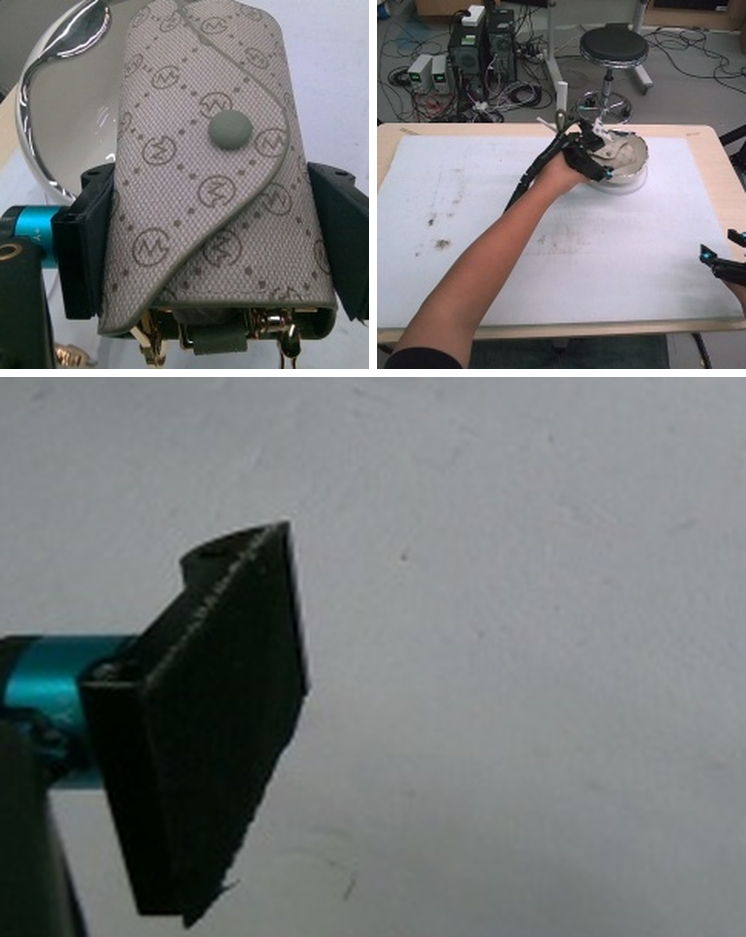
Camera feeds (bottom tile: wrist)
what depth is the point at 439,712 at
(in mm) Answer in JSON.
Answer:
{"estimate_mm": 177}
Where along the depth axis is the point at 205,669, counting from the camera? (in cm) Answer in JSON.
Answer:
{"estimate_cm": 8.7}
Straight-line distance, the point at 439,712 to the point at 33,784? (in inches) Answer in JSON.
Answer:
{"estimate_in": 4.5}
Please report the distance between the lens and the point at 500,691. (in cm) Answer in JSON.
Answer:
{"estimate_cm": 17.8}
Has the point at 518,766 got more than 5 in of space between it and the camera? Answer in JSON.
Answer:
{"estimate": true}
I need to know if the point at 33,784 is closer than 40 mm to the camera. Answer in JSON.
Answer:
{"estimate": false}
